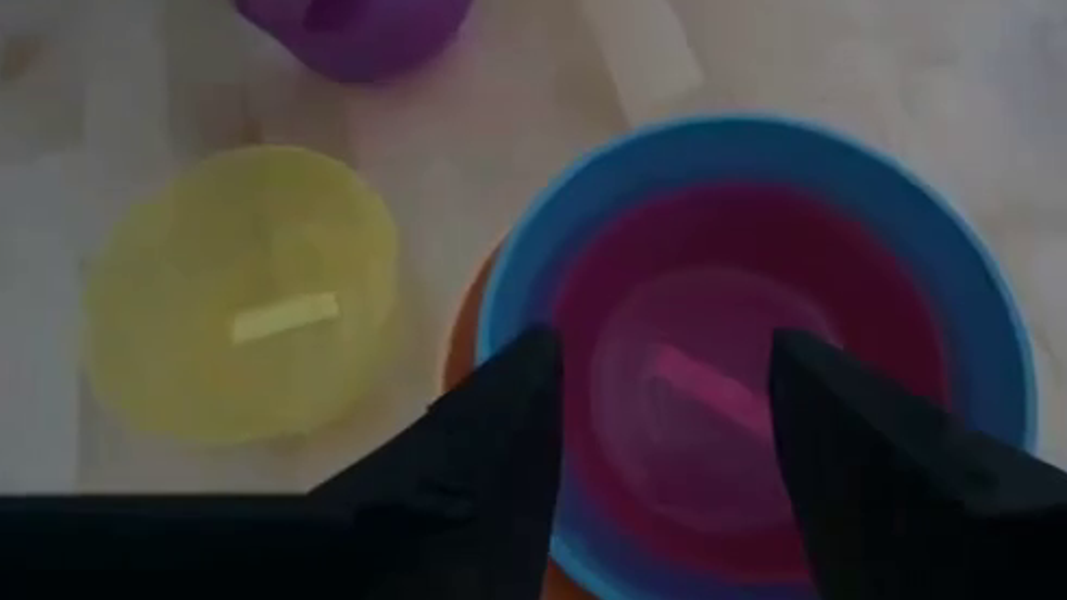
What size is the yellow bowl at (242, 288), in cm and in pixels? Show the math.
Physical span ≈ 11.8 cm
Edges: (241, 151), (241, 440)
Span in pixels = 440 − 151 = 289 px
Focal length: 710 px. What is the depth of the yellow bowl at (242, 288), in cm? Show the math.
Depth = focal length × physical span / span in pixels = 710 × 11.8 / 289 = 29.0 cm
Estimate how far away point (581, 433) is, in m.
0.228
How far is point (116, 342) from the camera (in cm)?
27.8
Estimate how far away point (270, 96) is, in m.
0.360
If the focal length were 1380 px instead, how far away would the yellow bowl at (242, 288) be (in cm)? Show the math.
Depth = focal length × physical span / span in pixels = 1380 × 11.8 / 289 = 56.3 cm
